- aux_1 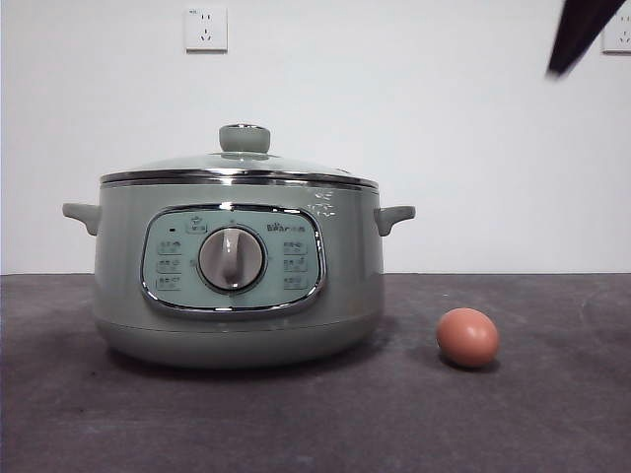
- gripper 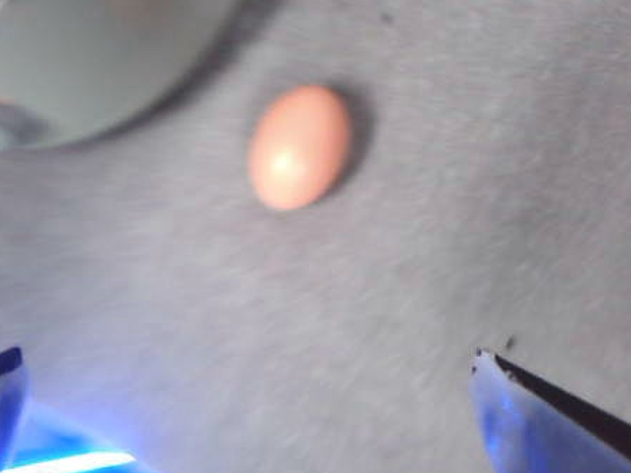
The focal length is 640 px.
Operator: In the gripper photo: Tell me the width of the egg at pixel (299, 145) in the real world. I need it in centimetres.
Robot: Around 4.6 cm, I'd say.
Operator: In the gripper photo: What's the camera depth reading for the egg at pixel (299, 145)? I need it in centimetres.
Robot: About 28.9 cm from the camera.
